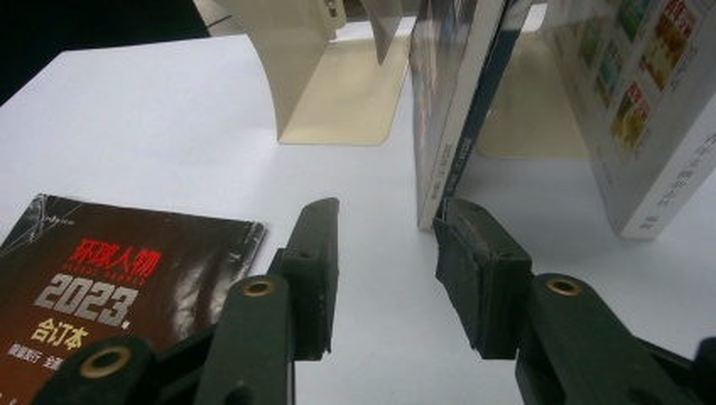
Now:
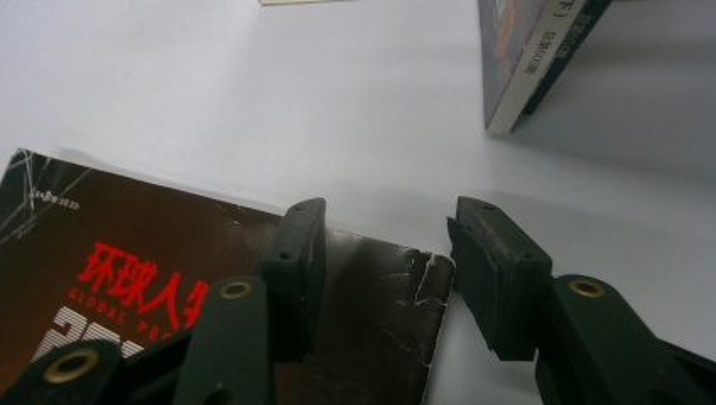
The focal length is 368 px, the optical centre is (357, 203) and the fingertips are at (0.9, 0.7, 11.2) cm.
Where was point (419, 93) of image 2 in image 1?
[379, 204]
